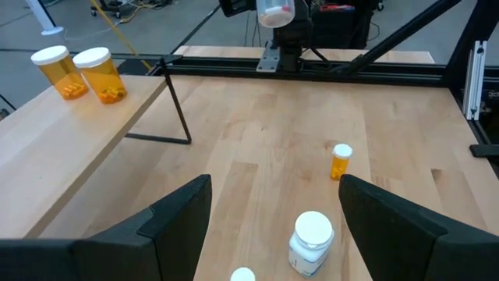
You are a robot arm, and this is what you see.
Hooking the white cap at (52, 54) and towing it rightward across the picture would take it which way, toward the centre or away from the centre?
toward the centre
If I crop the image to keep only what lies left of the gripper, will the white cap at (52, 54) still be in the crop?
yes
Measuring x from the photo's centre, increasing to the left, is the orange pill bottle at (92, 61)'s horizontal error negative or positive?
positive
